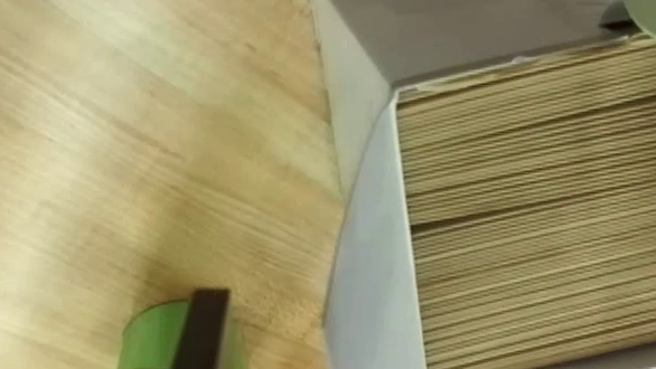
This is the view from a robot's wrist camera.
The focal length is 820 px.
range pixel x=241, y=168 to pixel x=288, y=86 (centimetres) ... 4.5
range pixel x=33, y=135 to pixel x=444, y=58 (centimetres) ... 21.3
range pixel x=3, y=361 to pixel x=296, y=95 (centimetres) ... 20.4
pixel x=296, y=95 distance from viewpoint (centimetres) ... 37.3
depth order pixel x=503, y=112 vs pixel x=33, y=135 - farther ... pixel x=33, y=135
